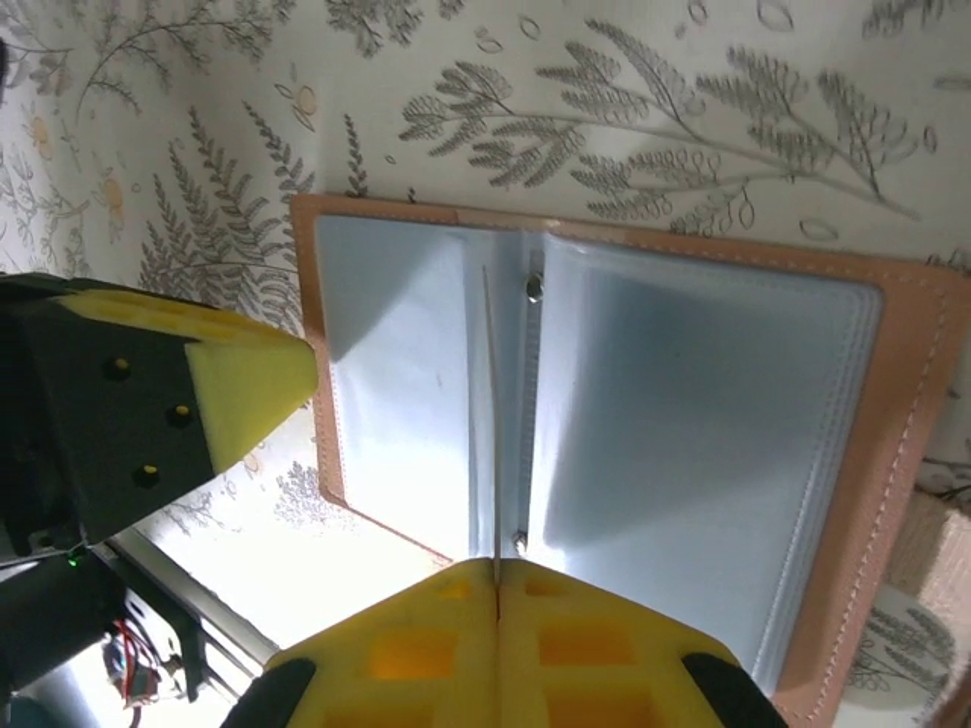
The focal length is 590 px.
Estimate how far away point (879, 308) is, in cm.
10.2
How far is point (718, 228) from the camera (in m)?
0.114
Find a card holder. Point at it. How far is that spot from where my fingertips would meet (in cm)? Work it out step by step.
Where the fingertips would meet: pixel (497, 589), depth ≈ 9.3 cm
Card holder: pixel (709, 395), depth ≈ 12.2 cm
Ahead = object depth - fingertip depth = 12.2 - 9.3 = 2.9 cm
Right of the fingertips ≈ 4.4 cm
Down from the fingertips ≈ -2.9 cm
Distance = √(ahead² + right² + down²) = √(2.9² + 4.4² + (-2.9)²) = 6.0 cm
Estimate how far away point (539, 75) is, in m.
0.125
